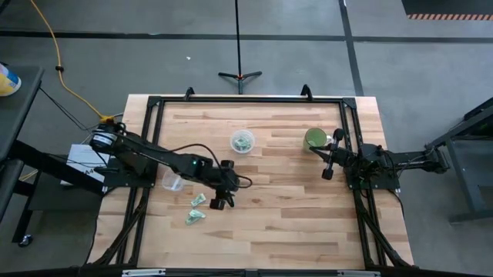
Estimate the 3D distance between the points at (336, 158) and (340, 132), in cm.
10.6
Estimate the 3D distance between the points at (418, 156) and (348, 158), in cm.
24.6
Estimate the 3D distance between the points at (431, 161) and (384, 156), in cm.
16.5
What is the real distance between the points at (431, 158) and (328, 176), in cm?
36.2
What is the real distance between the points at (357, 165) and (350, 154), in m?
0.048
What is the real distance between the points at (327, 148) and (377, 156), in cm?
15.9
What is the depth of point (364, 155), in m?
0.785
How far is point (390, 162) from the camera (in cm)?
84.7
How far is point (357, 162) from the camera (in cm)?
85.4
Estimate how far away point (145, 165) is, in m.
0.926
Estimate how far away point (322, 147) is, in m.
0.889
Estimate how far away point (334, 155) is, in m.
0.887
